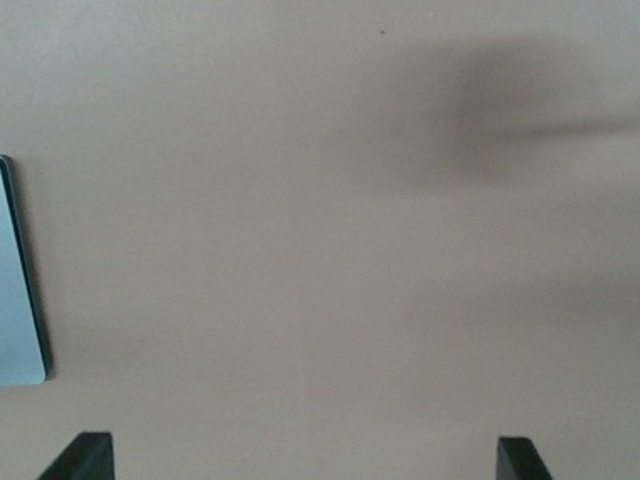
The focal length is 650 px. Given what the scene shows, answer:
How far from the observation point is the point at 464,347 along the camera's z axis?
59.8 centimetres

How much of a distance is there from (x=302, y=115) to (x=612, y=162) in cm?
27.1

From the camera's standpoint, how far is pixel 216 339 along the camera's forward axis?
0.61 m

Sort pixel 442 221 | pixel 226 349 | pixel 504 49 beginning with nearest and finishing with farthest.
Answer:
pixel 504 49
pixel 442 221
pixel 226 349

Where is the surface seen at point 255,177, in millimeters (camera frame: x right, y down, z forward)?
(-55, -54, 568)

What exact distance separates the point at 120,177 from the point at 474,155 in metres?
0.31

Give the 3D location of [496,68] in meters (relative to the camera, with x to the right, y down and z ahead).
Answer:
(0.148, -0.144, 0.535)

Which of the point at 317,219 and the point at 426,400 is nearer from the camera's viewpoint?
the point at 317,219

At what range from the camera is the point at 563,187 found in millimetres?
558

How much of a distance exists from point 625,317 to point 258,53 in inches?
15.90

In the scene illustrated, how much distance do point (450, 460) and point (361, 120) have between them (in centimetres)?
33.5

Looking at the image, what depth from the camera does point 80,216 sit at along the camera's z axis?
0.58 metres

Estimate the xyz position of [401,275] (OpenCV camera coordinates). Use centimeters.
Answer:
(7.4, 3.1, 58.4)

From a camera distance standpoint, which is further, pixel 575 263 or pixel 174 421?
pixel 174 421

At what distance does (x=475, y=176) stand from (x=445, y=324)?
0.454 ft

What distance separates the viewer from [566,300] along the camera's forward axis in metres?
0.58

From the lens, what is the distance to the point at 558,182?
1.826 ft

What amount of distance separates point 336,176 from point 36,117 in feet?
0.86

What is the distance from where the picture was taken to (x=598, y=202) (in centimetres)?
55.9

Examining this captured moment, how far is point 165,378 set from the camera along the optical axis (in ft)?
2.03

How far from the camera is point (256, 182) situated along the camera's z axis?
569 mm

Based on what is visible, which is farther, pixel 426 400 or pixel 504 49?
pixel 426 400

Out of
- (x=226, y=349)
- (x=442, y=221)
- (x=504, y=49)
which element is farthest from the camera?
(x=226, y=349)
